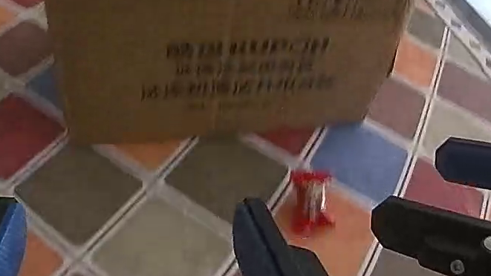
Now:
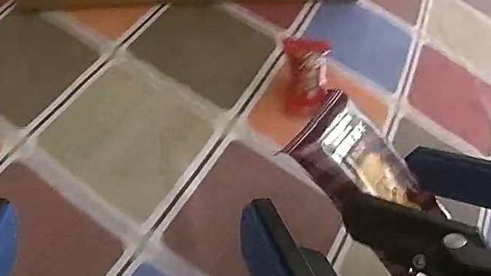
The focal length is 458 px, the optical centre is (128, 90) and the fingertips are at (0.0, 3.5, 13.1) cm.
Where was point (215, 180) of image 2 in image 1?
out of view
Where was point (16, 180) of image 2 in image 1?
out of view
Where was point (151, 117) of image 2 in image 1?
[183, 239]
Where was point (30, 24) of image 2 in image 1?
[84, 158]
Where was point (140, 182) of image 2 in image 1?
out of view
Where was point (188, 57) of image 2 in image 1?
[213, 188]
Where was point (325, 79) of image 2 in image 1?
[325, 205]
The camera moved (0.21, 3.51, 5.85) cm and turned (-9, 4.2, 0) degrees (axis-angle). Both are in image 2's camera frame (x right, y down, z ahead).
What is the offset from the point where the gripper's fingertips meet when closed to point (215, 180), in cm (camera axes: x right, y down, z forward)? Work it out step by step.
In image 1: out of view, so can't triangulate
Estimated depth ≈ 20.5 cm
Right of the camera ≈ 4.0 cm
Down from the camera ≈ 4.2 cm
Offset = (right, down, depth) − fingertips = (4.0, 4.2, 20.5) − (0.0, 3.5, 13.1) = (4.0, 0.7, 7.4) cm
If I closed now, would that point be between the fingertips? no
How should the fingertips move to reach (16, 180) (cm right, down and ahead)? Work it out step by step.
In image 1: out of view, so can't triangulate
Estimated depth ≈ 20.3 cm
Right of the camera ≈ -5.2 cm
Down from the camera ≈ 4.2 cm
Offset = (right, down, depth) − fingertips = (-5.2, 4.2, 20.3) − (0.0, 3.5, 13.1) = (-5.2, 0.7, 7.2) cm
If I closed now, would that point be between the fingertips? no
